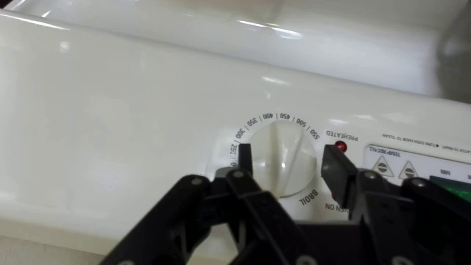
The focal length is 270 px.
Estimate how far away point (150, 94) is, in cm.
20.6
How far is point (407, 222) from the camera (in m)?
0.112
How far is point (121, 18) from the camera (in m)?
0.328
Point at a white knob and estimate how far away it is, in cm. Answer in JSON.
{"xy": [283, 154], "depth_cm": 18.4}
